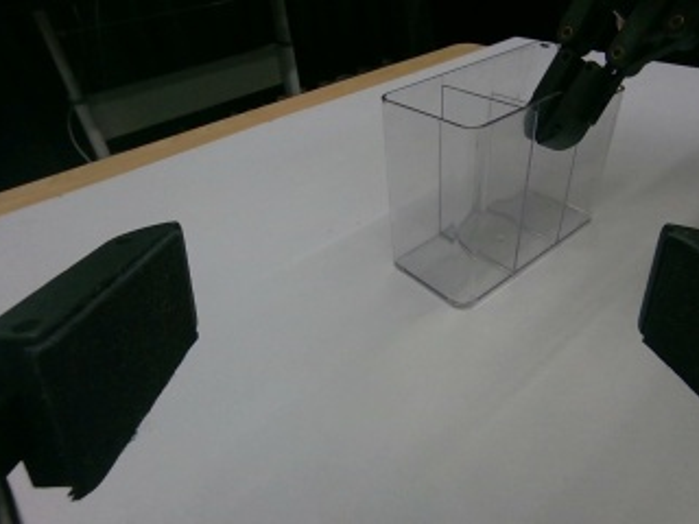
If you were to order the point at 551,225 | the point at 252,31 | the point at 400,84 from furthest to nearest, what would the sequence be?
the point at 252,31
the point at 400,84
the point at 551,225

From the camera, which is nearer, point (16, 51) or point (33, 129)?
point (16, 51)

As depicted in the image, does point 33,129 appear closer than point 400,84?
No

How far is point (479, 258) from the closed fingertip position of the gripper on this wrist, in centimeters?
14.0

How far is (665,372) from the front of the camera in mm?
207

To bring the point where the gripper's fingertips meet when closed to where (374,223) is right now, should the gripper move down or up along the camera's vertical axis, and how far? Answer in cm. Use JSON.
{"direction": "up", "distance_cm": 2.9}

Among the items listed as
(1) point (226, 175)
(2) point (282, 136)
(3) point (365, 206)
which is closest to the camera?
(3) point (365, 206)

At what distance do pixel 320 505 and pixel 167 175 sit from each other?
330 mm

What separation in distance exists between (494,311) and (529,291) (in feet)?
0.086

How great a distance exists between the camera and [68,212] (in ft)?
1.282

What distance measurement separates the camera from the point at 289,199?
1.216 feet

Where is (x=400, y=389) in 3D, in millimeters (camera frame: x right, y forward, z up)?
(24, 220, -60)

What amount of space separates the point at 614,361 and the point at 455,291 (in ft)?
0.280

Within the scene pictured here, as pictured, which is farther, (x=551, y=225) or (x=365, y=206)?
(x=365, y=206)

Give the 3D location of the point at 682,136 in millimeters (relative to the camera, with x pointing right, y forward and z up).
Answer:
(285, 385, 108)

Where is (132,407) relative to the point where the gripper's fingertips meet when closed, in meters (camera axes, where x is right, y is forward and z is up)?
(-0.052, -0.034, -0.021)

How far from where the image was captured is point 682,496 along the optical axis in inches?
6.52

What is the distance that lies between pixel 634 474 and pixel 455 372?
0.082 m

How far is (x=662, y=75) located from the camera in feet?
1.669

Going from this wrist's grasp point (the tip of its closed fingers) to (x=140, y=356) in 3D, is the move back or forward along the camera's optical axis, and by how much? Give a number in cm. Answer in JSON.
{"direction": "back", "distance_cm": 3.3}

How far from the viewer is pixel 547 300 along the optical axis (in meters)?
0.253

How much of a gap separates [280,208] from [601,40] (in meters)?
0.234

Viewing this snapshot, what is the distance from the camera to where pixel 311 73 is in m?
2.027

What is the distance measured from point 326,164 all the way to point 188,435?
258mm

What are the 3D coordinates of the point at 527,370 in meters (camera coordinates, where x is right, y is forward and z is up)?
(0.085, 0.219, -0.051)

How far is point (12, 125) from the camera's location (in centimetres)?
161.7

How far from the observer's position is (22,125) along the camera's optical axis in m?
1.627
